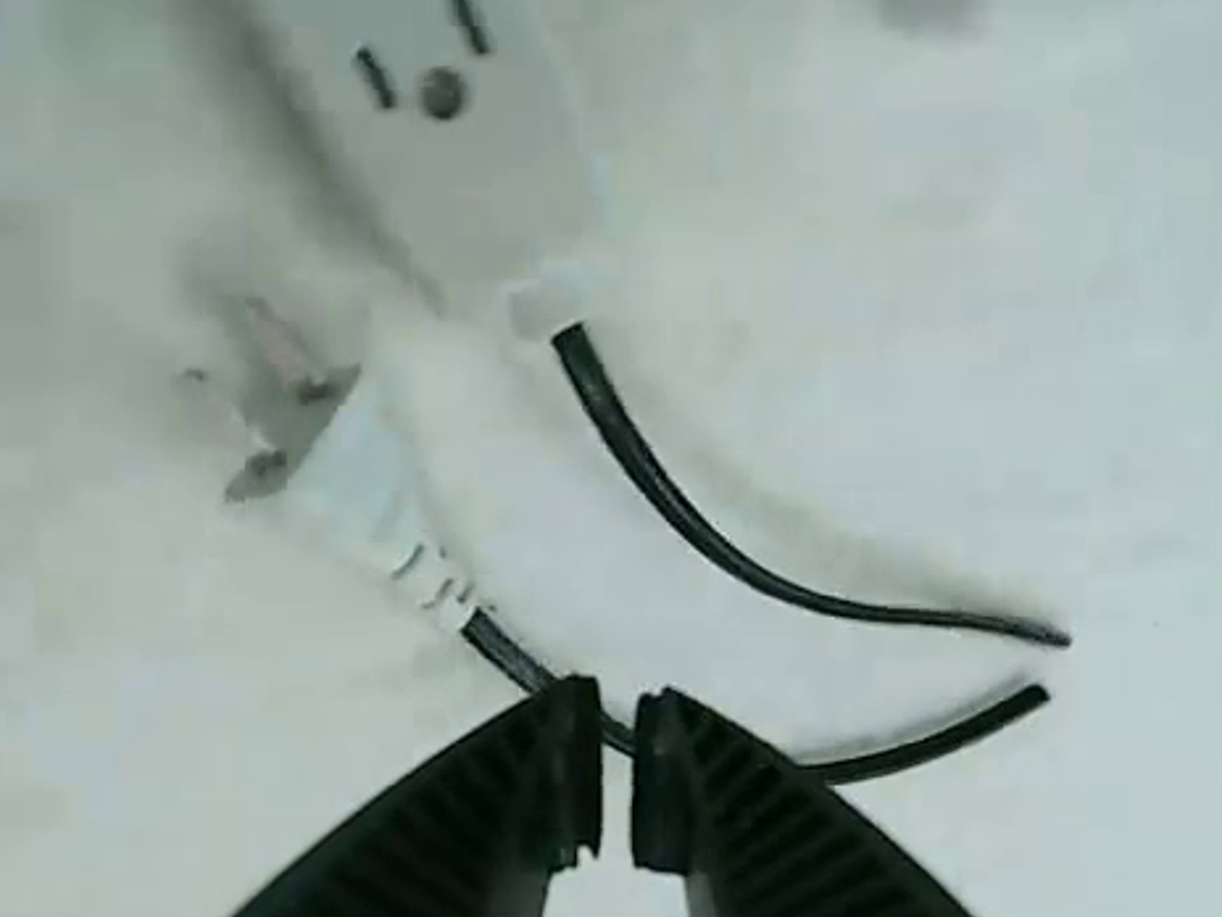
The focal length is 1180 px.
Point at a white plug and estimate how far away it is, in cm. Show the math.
Position in the image: (406, 46)
Opposite edges: (337, 167), (550, 57)
Size in pixels = √((550 − 337)² + (167 − 57)²) = 240 px
Physical size ≈ 2.8 cm
Distance = focal length × physical size ÷ size in pixels = 1180 × 2.8 ÷ 240 = 13.8 cm
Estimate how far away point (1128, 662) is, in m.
0.24
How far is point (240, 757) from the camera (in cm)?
17.6
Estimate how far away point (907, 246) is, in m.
0.19
